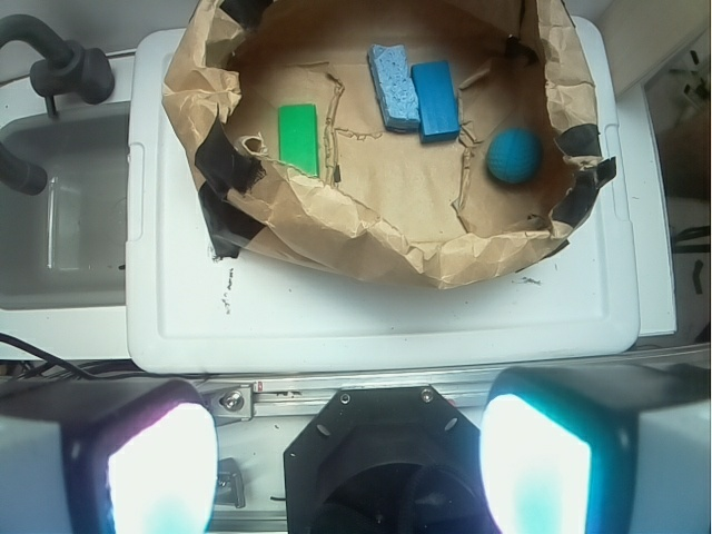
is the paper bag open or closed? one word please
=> open
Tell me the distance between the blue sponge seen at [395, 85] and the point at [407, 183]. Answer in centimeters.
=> approx. 8 cm
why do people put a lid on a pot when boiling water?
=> to trap heat so it boils faster
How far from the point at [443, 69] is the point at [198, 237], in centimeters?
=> approx. 24 cm
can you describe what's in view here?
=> a crumpled brown paper bag with black tape on its rim sits on a white plastic lid, with a few small blocks and a ball inside. there's a grey sink with a dark faucet off to the left. the gripper's two glowing fingers show at the bottom.
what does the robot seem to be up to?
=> it looks like it's getting ready to pick items out of a paper bag.
